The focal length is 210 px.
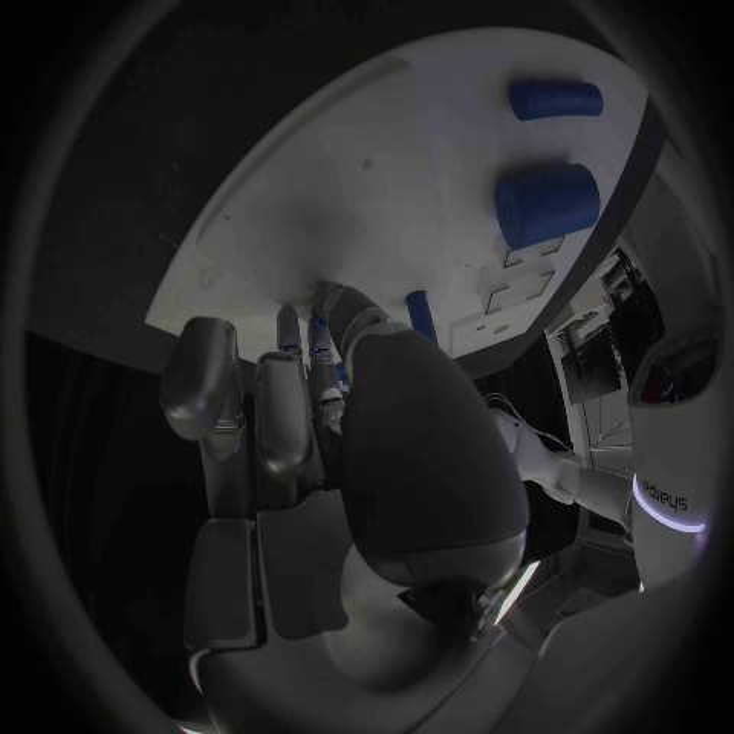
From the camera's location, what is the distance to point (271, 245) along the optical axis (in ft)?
0.288

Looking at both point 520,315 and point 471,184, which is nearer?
point 471,184

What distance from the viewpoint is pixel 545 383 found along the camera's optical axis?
1057mm

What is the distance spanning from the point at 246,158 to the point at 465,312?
23.1 cm

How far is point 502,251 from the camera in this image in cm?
12.3

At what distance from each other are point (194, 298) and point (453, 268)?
19.8cm

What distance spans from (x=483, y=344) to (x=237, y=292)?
363 millimetres

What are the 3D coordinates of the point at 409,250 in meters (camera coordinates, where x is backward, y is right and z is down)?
(-0.109, 0.027, -0.053)

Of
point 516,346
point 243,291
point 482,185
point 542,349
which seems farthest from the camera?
point 542,349

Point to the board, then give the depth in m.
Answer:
[384,155], 0.062 m

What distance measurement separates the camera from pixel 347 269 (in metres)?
0.114

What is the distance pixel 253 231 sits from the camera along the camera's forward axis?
7.8cm

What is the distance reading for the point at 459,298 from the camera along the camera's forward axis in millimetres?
190

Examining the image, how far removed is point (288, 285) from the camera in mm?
114

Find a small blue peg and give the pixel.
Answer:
[321, 321]

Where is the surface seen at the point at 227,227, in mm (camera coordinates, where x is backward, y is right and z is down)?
(-71, -59, -49)

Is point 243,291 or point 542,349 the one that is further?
point 542,349

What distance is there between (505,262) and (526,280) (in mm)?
41

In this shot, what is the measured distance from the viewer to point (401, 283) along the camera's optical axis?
134mm
